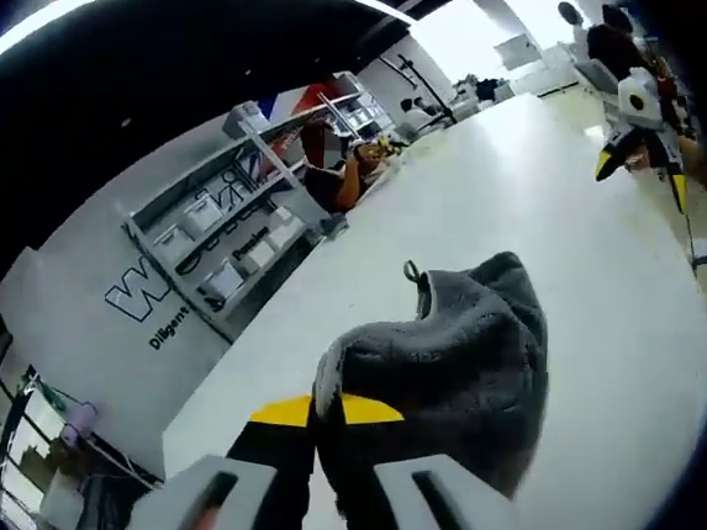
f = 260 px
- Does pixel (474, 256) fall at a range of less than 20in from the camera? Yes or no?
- Yes
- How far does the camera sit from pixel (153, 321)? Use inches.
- About 79.9in
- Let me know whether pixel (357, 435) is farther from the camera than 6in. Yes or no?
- No
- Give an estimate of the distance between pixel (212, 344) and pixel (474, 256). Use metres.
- About 2.768m
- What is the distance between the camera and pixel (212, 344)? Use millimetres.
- About 2416mm
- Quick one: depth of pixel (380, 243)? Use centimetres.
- About 75.7cm
